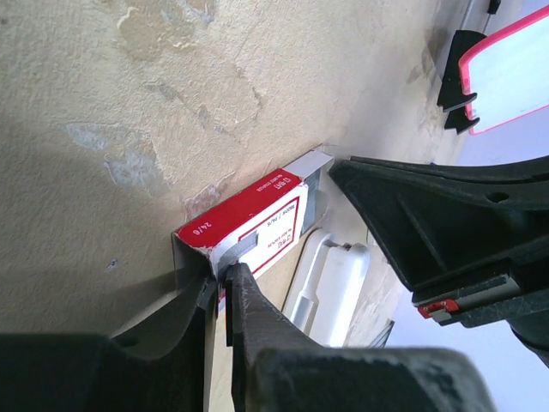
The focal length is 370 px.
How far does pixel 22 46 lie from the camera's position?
7.1 centimetres

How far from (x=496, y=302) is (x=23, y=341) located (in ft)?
0.645

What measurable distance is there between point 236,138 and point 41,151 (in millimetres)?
73

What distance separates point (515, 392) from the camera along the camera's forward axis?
0.730 meters

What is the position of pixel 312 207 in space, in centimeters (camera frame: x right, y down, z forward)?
(2.1, 0.1, 21.0)

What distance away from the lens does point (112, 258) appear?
11.1 centimetres

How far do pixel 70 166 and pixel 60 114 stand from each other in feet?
0.043

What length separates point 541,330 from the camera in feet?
0.607

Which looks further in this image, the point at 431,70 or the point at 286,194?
the point at 431,70

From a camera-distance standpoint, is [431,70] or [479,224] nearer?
[479,224]

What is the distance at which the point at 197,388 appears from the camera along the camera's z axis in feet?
0.279

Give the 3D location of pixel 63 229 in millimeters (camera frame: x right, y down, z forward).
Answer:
(-56, 6, 93)

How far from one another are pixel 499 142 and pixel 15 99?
870mm

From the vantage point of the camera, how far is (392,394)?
3.2cm

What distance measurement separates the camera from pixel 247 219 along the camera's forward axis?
0.465ft

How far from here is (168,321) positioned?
84 millimetres

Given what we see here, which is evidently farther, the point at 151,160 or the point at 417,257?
the point at 417,257

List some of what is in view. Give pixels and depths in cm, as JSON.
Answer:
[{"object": "small red-and-white cardboard box sleeve", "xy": [248, 217], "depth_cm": 14.2}, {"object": "beige mottled table", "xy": [6, 128], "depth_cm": 7.4}]
